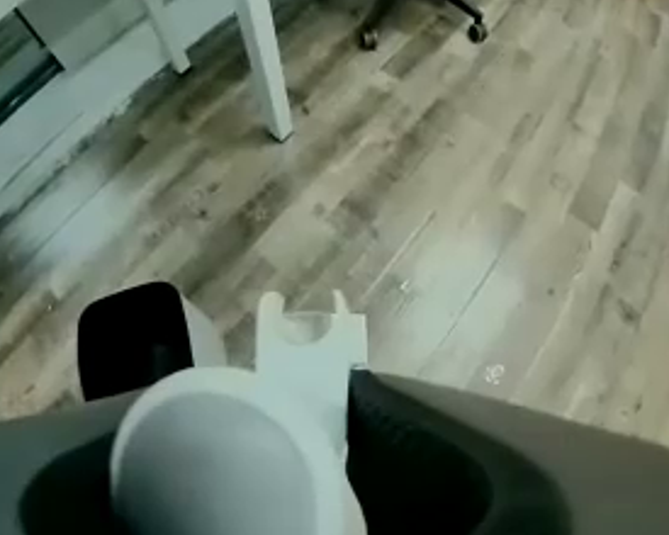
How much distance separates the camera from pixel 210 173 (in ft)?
3.180

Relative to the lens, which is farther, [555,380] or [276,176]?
[276,176]

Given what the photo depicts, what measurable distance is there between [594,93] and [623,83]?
0.161m

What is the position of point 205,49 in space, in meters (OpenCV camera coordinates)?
(-0.458, -0.777, 1.115)

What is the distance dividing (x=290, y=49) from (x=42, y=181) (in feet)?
3.211

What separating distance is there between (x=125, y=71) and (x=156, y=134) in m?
0.303

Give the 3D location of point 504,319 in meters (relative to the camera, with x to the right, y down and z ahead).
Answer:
(0.394, 0.129, 0.841)

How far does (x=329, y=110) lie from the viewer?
1.015 meters

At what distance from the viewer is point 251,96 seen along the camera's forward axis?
1.040m

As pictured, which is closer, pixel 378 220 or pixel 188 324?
pixel 188 324

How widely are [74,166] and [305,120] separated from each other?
787mm

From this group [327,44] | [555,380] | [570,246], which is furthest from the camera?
[327,44]

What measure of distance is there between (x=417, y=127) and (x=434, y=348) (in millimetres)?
595

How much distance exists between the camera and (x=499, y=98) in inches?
39.74

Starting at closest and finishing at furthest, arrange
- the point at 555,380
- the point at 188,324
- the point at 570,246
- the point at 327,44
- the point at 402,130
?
the point at 188,324
the point at 555,380
the point at 570,246
the point at 402,130
the point at 327,44

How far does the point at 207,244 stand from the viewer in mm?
913

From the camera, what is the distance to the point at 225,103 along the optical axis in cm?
103.9

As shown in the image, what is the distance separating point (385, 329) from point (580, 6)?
1501 millimetres

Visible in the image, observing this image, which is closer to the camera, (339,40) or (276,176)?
(276,176)

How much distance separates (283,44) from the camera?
1102 mm

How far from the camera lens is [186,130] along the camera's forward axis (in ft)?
3.331

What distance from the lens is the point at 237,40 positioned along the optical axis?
112.0 cm

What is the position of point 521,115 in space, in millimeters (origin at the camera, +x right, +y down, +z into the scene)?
(573, -432, 991)
